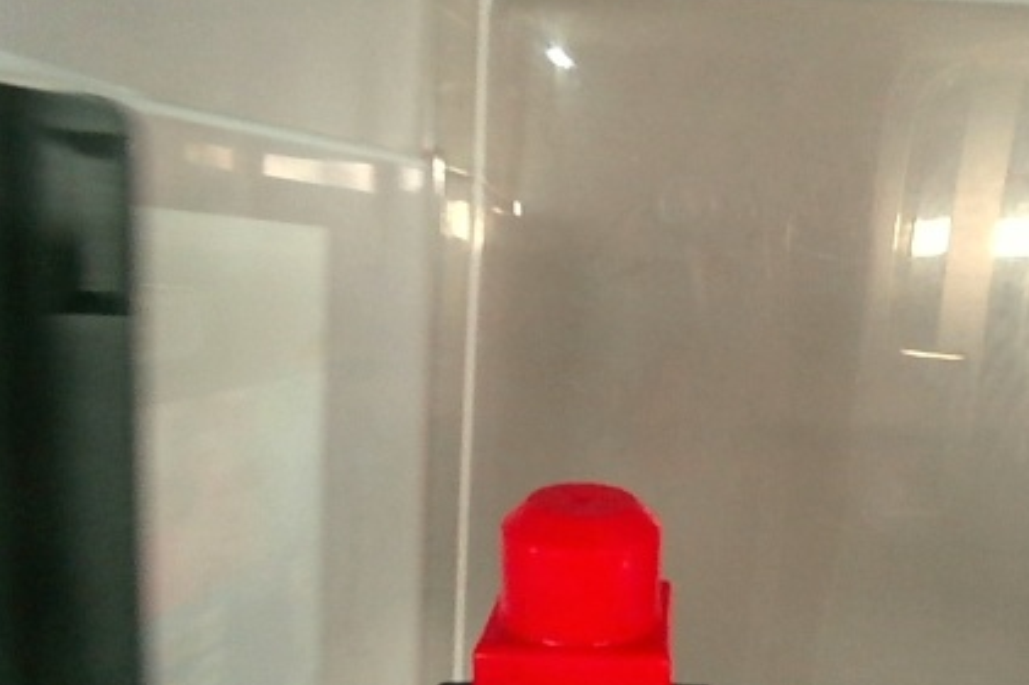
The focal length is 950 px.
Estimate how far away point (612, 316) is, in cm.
29.3
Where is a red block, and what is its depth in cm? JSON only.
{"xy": [578, 666], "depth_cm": 14.6}
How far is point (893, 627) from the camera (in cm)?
30.4
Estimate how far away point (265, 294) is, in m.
0.223
